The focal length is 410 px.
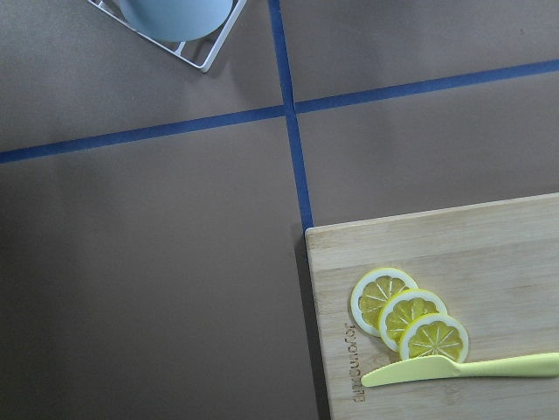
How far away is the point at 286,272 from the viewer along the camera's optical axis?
1.218ft

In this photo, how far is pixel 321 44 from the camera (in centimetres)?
36.1

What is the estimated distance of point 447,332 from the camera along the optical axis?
1.128 ft

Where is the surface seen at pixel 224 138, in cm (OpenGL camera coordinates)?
(-5.0, 6.6, -36.9)

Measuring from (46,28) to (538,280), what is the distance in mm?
493

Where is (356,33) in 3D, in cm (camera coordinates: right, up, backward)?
(6.8, 15.8, -35.9)

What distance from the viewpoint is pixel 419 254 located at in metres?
0.350

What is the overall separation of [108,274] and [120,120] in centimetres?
14.3

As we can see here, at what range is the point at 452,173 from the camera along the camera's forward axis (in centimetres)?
36.0

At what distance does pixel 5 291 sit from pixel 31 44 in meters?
0.234

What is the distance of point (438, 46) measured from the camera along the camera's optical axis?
35.6 centimetres

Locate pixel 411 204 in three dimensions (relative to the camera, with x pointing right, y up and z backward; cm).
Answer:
(11.8, 0.7, -36.3)

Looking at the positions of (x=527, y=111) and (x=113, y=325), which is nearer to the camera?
(x=527, y=111)

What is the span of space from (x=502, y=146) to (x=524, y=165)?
0.026 m

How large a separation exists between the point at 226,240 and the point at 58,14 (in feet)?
0.848

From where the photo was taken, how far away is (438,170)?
361 millimetres

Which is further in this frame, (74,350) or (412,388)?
(74,350)

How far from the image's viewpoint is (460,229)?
34.8 centimetres

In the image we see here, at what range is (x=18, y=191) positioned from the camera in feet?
1.247

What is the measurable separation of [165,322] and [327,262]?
0.528 ft

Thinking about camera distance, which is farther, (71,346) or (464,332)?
(71,346)
